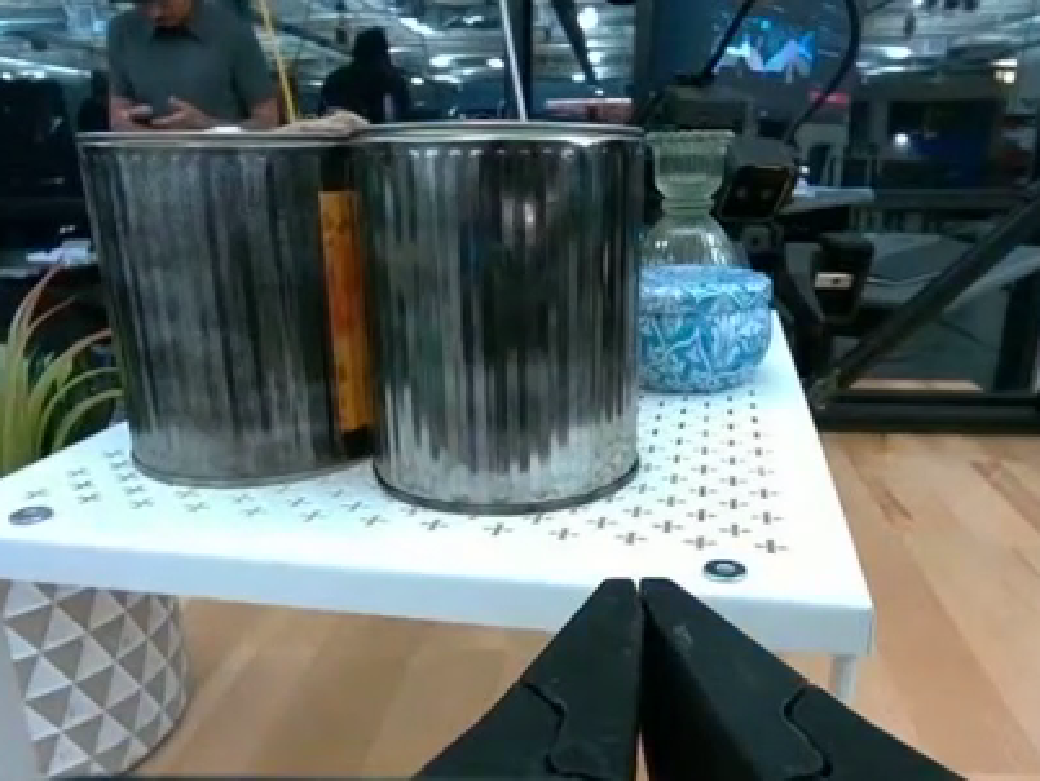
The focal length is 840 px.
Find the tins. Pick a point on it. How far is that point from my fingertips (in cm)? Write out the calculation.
Where the fingertips would meet: pixel (631, 615), depth ≈ 11.0 cm
Tins: pixel (492, 303), depth ≈ 19.1 cm
Forward = object depth − fingertip depth = 19.1 − 11.0 = 8.1 cm
Right of the fingertips ≈ -2.4 cm
Down from the fingertips ≈ -5.7 cm
Distance = √(forward² + right² + down²) = √(8.1² + (-2.4)² + (-5.7)²) = 10.2 cm
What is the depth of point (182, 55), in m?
2.458
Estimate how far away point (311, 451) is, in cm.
22.7
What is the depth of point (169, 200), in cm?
19.5
